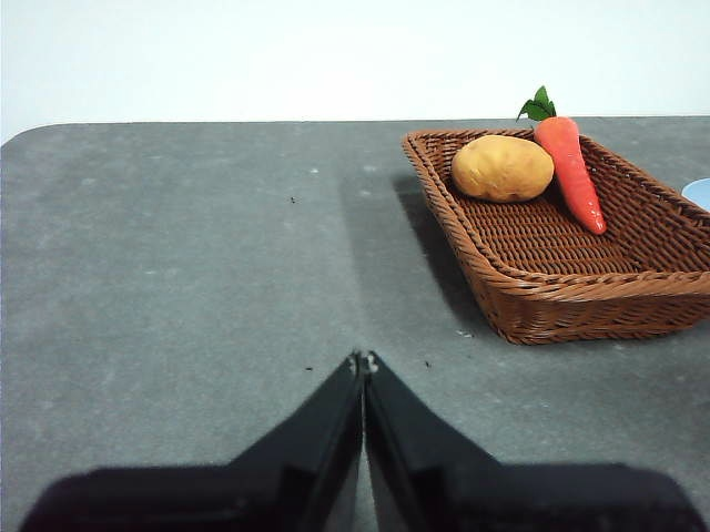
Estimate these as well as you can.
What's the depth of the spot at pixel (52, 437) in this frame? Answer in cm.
around 25.0 centimeters
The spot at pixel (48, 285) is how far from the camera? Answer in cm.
around 35.6 centimeters
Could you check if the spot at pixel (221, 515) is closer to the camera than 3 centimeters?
no
